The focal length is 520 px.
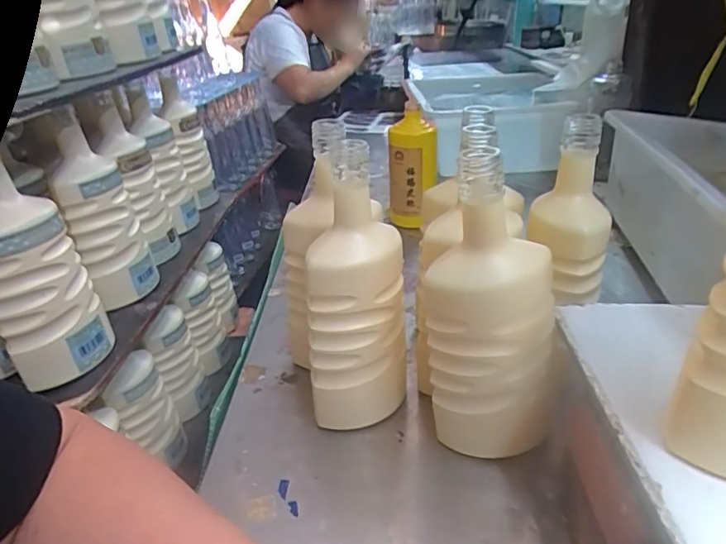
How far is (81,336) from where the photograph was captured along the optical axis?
1.726ft

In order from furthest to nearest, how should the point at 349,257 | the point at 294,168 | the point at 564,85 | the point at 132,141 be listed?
1. the point at 294,168
2. the point at 564,85
3. the point at 132,141
4. the point at 349,257

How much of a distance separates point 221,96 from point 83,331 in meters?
0.75

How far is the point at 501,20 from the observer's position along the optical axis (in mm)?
1228

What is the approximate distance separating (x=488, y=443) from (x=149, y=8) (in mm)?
687

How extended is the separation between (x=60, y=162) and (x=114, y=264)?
0.424 ft

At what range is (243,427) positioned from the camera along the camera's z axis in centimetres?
48.8

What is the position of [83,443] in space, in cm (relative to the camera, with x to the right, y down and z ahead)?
(-15.8, 9.7, 29.5)

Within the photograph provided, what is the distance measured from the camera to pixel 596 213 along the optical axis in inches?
18.02

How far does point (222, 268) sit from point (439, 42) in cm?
88.7

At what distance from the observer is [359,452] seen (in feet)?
1.52

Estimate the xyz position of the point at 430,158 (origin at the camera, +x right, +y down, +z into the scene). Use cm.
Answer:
(10.3, -17.3, 79.6)

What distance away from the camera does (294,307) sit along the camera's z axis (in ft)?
1.72

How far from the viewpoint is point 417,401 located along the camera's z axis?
0.52 metres

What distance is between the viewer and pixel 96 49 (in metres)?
0.59

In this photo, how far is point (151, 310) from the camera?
64.7 cm

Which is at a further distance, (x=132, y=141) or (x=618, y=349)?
(x=132, y=141)

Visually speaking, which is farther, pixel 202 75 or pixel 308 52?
pixel 308 52

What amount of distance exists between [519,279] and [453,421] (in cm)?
14.3

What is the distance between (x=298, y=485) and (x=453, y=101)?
999 millimetres

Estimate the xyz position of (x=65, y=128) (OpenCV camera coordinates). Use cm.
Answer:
(-32.3, -15.6, 56.9)

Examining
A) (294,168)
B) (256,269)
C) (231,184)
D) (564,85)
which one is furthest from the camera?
(294,168)

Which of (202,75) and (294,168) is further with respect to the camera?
(294,168)
